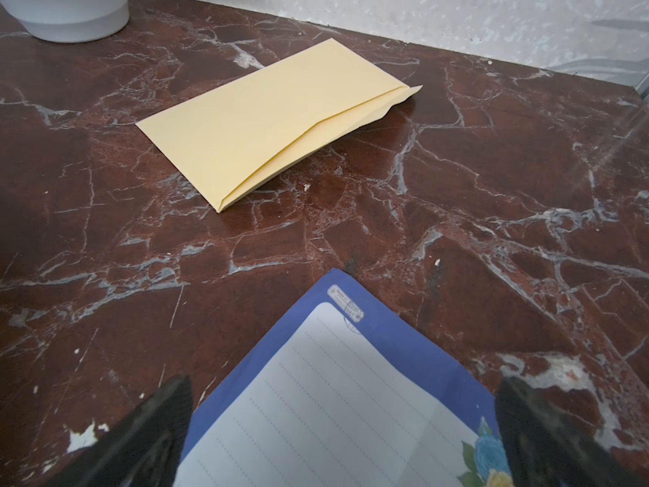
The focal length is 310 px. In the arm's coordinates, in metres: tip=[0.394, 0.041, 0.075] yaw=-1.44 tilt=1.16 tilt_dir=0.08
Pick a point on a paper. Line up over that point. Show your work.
Paper: pixel (331, 409)
Spot straight below the gripper: (330, 423)
Error right in the image ≈ 0.001 m
Error up in the image ≈ 0.005 m
Image right, in the arm's axes = (cos(yaw), sin(yaw)) = (cos(-1.44), sin(-1.44)) = (0.130, -0.991)
Image up, in the arm's axes = (-sin(yaw), cos(yaw)) = (0.991, 0.130)
Move = error right × image right + error up × image up = 0.001 × (0.130, -0.991) + 0.005 × (0.991, 0.130) = (0.005, 0.000) m
Goal = tip + move = (0.394, 0.041) + (0.005, 0.000) = (0.399, 0.041) m
Distance to move = √(0.005² + 0.000²) = 0.005 m
Lined up before the move (within 0.02 m)? 0.005 < 0.02, so yes
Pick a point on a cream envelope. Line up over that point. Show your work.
Cream envelope: pixel (252, 126)
Spot straight below the gripper: (330, 423)
Error right in the image ≈ -0.071 m
Error up in the image ≈ 0.191 m
Image right, in the arm's axes = (cos(yaw), sin(yaw)) = (cos(-1.44), sin(-1.44)) = (0.130, -0.991)
Image up, in the arm's axes = (-sin(yaw), cos(yaw)) = (0.991, 0.130)
Move = error right × image right + error up × image up = -0.071 × (0.130, -0.991) + 0.191 × (0.991, 0.130) = (0.180, 0.095) m
Goal = tip + move = (0.394, 0.041) + (0.180, 0.095) = (0.574, 0.136) m
Distance to move = √(0.180² + 0.095²) = 0.204 m
Lined up before the move (within 0.02 m)? 0.204 ≥ 0.02, so no
